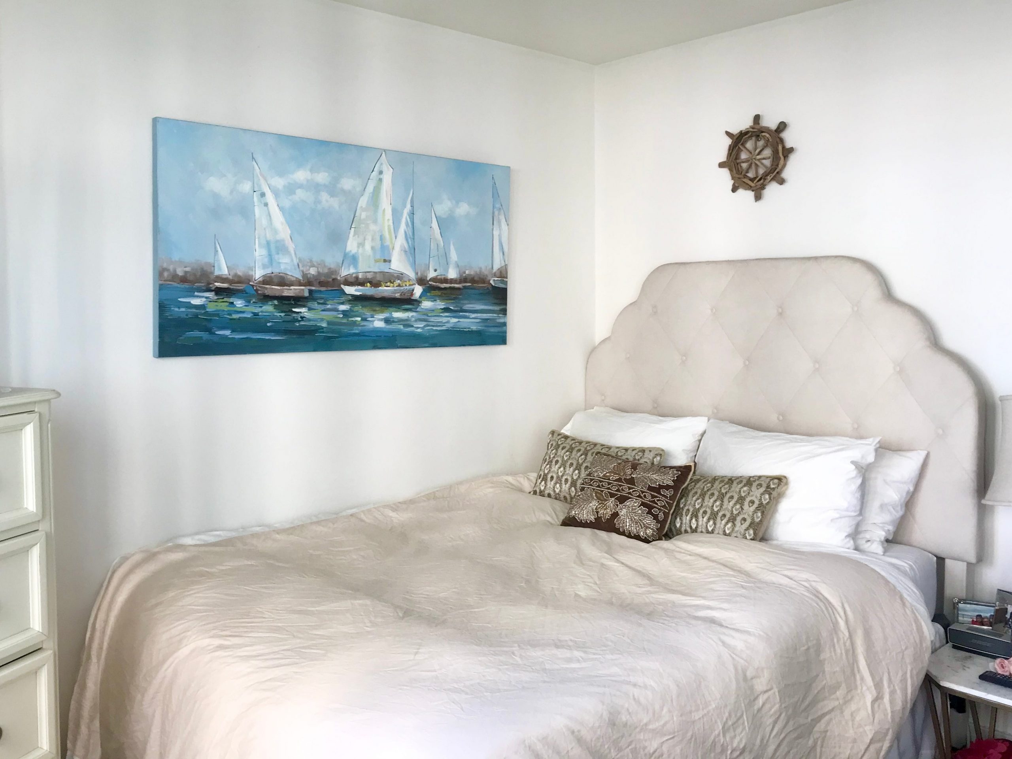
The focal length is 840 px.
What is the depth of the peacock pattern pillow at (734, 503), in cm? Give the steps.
Endpoints: (665, 535), (786, 478)
Actual size ≈ 43.6 cm
Apparent size = √((786 − 665)² + (535 − 478)²) = 134 px
Depth = focal length × actual size ÷ apparent size = 840 × 43.6 ÷ 134 = 273.3 cm
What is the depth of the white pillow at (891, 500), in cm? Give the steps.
Endpoints: (901, 451), (862, 551)
Actual size ≈ 35.0 cm
Apparent size = √((901 − 862)² + (551 − 451)²) = 107 px
Depth = focal length × actual size ÷ apparent size = 840 × 35.0 ÷ 107 = 274.8 cm
